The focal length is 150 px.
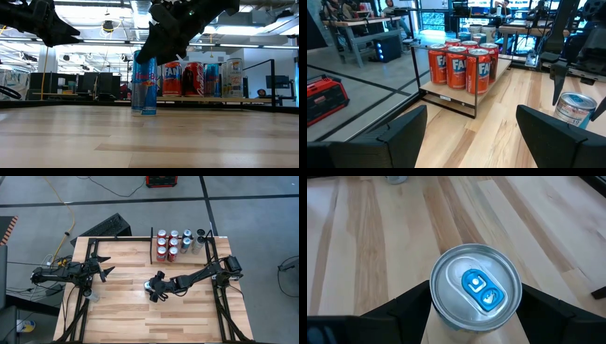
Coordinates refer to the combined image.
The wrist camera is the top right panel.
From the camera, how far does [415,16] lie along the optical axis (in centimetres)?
462.5

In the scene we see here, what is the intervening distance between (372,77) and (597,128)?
2732 millimetres

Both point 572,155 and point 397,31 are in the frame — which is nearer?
point 572,155

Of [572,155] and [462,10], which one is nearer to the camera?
[572,155]

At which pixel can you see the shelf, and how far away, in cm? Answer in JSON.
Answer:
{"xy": [442, 91], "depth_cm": 47.4}

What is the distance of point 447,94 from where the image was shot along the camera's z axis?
0.460 m

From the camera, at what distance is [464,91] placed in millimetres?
469

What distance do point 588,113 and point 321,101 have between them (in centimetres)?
206.5

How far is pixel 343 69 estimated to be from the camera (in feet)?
9.136

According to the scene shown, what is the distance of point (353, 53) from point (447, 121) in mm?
3361

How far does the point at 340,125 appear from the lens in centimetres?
147.9

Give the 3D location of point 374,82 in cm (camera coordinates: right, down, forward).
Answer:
(-128.9, -5.2, 231.2)

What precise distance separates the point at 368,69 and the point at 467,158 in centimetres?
298.2

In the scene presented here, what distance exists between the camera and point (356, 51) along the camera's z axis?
2.659 metres

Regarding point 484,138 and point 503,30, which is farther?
point 503,30

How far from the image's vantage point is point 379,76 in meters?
2.485

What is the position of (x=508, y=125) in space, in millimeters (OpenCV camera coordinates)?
(139, 109, 414)

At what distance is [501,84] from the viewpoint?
2.029 feet
